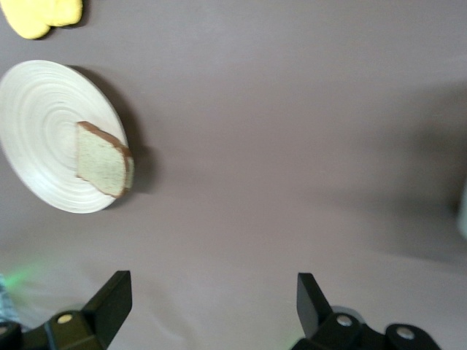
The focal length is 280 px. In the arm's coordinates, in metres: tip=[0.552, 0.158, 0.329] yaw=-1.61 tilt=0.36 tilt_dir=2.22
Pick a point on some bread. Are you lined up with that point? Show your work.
Bread: pixel (104, 160)
Going straight down, the gripper lands at: (282, 146)
Error right in the image: about -0.307 m
Error up in the image: about -0.027 m
Image right, in the arm's axes = (cos(yaw), sin(yaw)) = (cos(-1.61), sin(-1.61)) = (-0.039, -0.999)
Image up, in the arm's axes = (-sin(yaw), cos(yaw)) = (0.999, -0.039)
Move = error right * image right + error up * image up = -0.307 * (-0.039, -0.999) + (-0.027) * (0.999, -0.039) = (-0.015, 0.308) m
Goal = tip + move = (0.552, 0.158) + (-0.015, 0.308) = (0.537, 0.466) m
Distance to move = sqrt((-0.015)^2 + 0.308^2) = 0.308 m
Lined up (within 0.02 m)? 0.308 >= 0.02, so no
